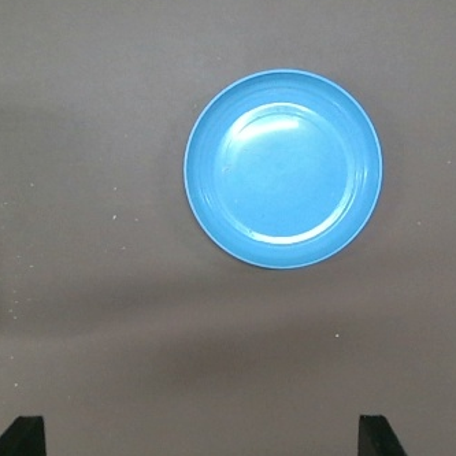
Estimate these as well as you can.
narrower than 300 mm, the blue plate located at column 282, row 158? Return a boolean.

True

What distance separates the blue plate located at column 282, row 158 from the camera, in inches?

21 in

